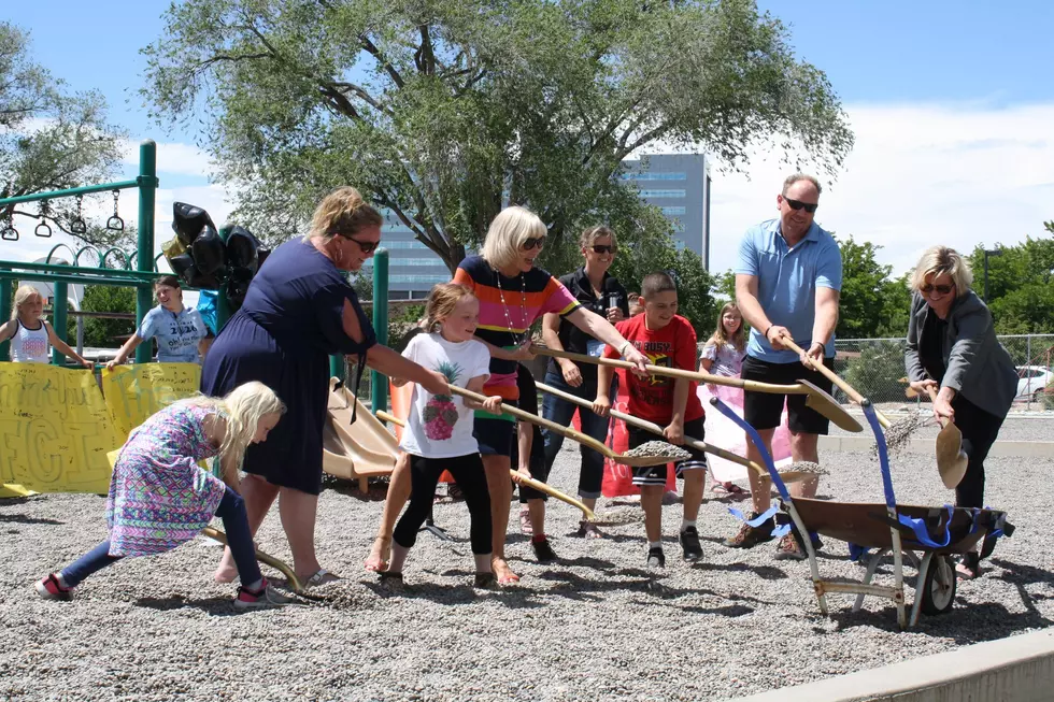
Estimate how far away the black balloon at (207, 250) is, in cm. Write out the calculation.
Edge pixels: (207, 225), (207, 275)
True size ≈ 28.7 cm
Apparent size = 275 - 225 = 50 px
Focal length ≈ 1080 px
Depth = focal length * true size / apparent size = 1080 * 28.7 / 50 = 619.9 cm
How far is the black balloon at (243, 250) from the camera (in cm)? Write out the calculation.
Edge pixels: (236, 225), (236, 269)
True size ≈ 26.3 cm
Apparent size = 269 - 225 = 44 px
Depth = focal length * true size / apparent size = 1080 * 26.3 / 44 = 645.5 cm
